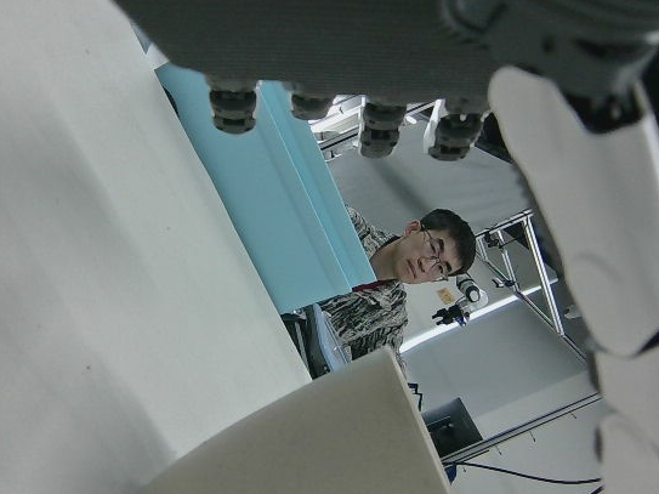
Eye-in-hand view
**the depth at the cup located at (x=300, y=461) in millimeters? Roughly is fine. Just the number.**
177

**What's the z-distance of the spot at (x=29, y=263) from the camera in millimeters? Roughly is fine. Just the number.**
203

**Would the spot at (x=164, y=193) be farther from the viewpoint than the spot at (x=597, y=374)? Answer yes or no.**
Yes

